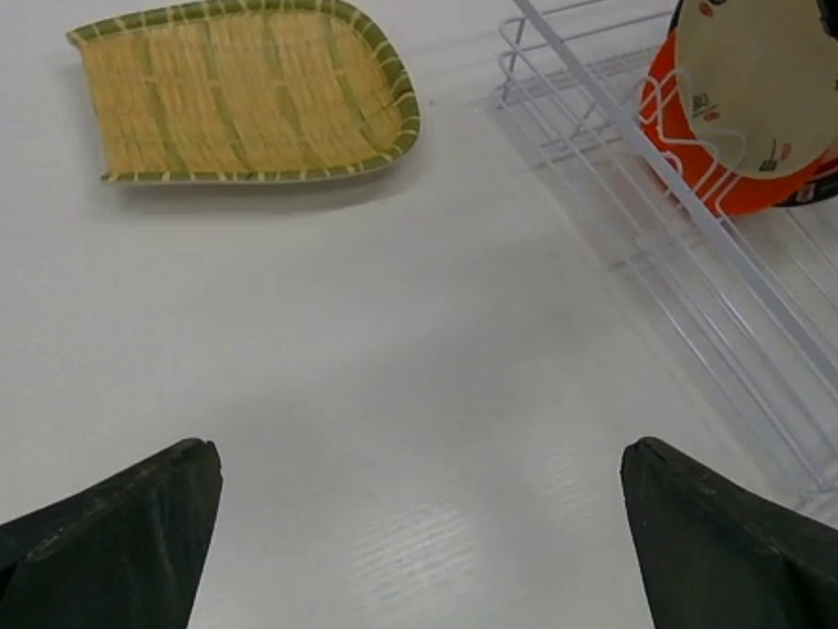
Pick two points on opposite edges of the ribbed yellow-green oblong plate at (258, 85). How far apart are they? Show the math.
Actual size ≈ 20.5 cm
Edges: (95, 108), (408, 73)
Apparent size = √((408 - 95)² + (108 - 73)²) = 315 px
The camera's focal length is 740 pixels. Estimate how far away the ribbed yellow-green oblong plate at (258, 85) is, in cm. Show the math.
Distance = focal length · actual size / apparent size = 740 · 20.5 / 315 = 48.2 cm
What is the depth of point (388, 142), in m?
0.49
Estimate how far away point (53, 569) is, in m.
0.09
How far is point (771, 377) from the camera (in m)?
0.52
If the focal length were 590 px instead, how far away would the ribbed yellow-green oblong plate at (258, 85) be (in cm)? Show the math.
Distance = focal length · actual size / apparent size = 590 · 20.5 / 315 = 38.4 cm
